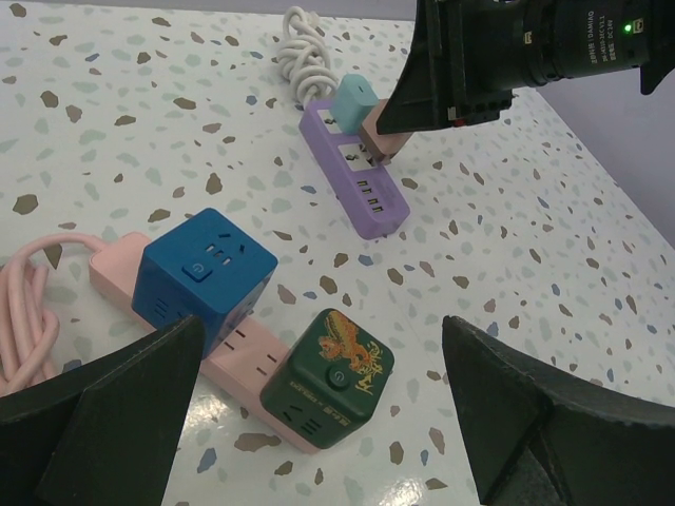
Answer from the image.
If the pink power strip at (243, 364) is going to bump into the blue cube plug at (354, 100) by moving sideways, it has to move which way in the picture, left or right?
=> right
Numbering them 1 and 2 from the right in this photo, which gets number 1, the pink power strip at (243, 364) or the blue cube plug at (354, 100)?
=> the blue cube plug
